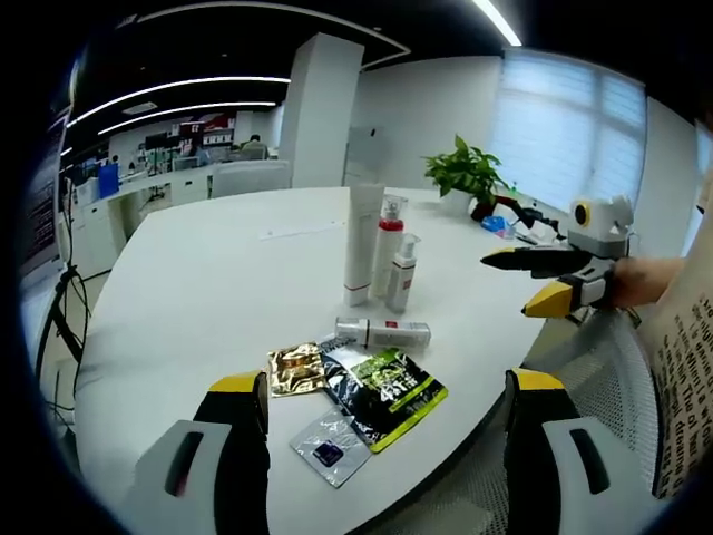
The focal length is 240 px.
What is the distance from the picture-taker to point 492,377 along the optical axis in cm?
26.8

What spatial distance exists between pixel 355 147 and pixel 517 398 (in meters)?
3.802

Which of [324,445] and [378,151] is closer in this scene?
[324,445]

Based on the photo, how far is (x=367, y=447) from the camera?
0.176m

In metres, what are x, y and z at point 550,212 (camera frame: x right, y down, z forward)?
(1.592, -0.568, 1.703)

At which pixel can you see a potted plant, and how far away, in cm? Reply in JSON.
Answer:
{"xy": [468, 173], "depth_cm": 89.8}

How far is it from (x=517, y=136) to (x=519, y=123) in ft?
0.496

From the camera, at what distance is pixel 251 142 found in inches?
121.74

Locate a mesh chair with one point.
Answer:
(602,368)

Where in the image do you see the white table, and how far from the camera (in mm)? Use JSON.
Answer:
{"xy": [212, 279], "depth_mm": 357}

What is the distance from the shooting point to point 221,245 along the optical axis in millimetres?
470

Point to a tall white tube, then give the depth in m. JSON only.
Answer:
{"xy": [362, 245], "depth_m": 0.321}

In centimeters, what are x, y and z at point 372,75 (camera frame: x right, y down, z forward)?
(-10.2, -311.5, 272.4)

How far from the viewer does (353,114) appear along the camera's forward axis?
3.161 metres

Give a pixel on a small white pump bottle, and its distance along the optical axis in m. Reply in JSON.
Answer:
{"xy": [402, 275], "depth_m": 0.331}

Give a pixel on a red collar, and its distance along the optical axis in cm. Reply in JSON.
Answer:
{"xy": [390, 225], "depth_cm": 34.3}

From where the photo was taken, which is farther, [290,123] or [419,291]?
[290,123]

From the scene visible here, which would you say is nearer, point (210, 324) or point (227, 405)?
point (227, 405)

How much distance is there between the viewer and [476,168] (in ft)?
2.995

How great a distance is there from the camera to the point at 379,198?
0.308 meters

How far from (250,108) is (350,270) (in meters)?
6.819

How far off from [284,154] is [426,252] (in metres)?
2.744

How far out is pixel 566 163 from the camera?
4.727 feet
